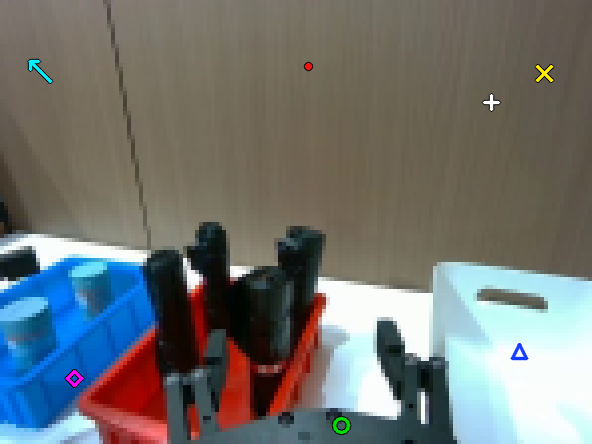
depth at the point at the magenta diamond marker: 40.3 cm
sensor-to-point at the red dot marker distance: 54.3 cm
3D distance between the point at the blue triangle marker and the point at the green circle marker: 46.4 cm
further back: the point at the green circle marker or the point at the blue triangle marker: The point at the blue triangle marker
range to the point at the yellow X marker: 45.8 cm
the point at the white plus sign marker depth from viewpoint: 48.7 cm
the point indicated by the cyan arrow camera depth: 68.9 cm
